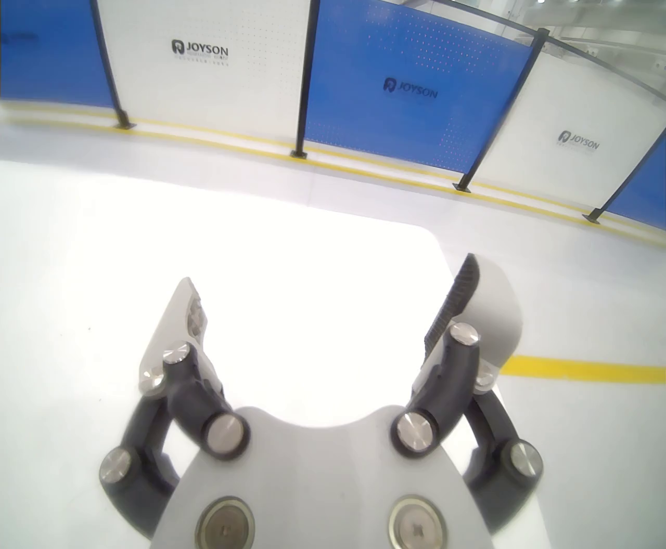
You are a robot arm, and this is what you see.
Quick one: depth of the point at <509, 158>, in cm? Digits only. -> 198
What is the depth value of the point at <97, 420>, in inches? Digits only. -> 7
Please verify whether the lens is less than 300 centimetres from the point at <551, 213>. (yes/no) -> Yes
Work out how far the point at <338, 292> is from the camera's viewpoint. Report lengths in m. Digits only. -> 0.30
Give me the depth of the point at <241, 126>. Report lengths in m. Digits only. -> 1.96
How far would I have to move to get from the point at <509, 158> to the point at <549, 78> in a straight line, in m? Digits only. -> 0.58
